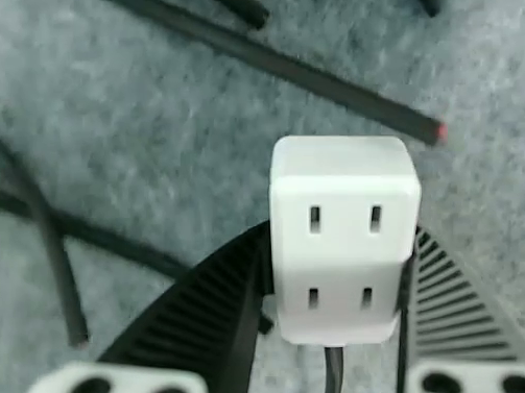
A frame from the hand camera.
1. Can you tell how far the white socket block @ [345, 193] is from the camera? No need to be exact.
~10 centimeters.
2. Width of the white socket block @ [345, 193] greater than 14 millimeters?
Yes.
